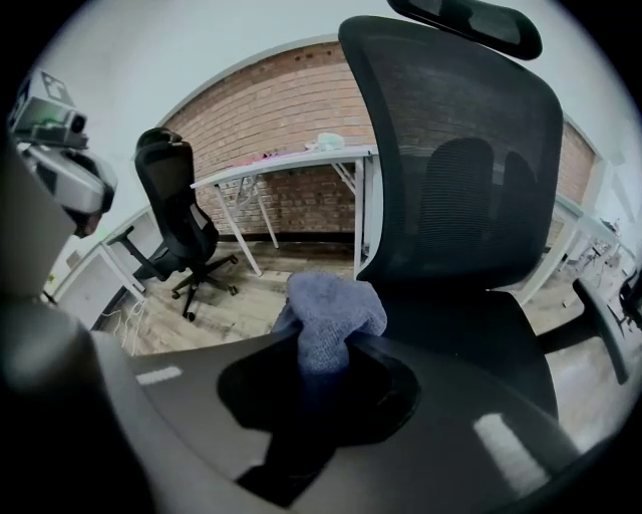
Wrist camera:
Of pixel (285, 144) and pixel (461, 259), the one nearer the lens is pixel (461, 259).
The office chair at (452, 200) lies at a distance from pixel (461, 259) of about 12.3 cm.
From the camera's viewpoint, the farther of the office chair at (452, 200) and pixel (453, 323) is pixel (453, 323).
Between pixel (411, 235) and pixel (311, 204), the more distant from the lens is pixel (311, 204).
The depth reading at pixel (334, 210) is 112.1 cm.
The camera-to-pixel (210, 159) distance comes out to 97.1 cm.
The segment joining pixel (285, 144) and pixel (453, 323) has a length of 121.2 cm.
